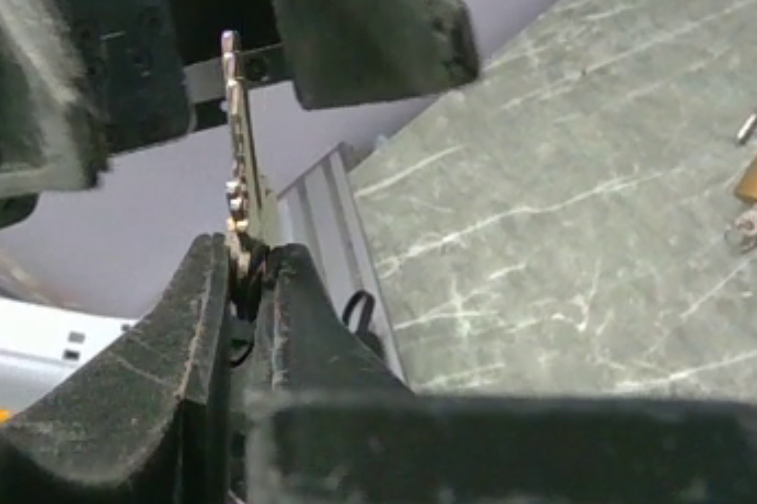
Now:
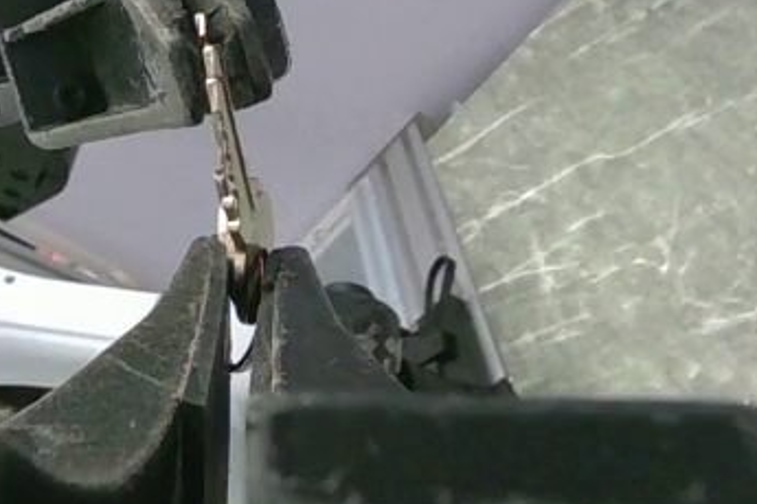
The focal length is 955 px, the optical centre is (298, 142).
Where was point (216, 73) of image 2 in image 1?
moved
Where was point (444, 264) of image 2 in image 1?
[362, 298]
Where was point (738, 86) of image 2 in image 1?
[665, 158]
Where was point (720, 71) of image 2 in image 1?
[649, 141]
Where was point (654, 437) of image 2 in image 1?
on the gripper
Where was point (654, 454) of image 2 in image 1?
on the gripper
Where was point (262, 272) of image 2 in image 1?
on the gripper
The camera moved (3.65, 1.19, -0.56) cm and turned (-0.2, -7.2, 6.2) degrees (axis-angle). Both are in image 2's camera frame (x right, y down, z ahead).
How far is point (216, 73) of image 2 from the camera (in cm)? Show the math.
In image 1: it moved, so can't triangulate
Depth ≈ 13.0 cm
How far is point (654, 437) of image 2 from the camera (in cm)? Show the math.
In image 1: it moves with the camera, so can't triangulate
Depth ≈ 3.4 cm
